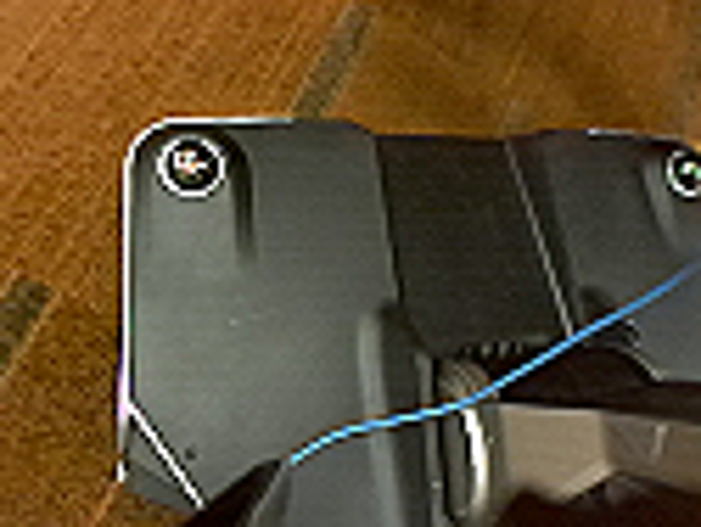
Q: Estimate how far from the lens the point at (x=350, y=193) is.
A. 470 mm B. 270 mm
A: A.
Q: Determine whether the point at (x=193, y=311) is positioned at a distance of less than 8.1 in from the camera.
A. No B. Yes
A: A.
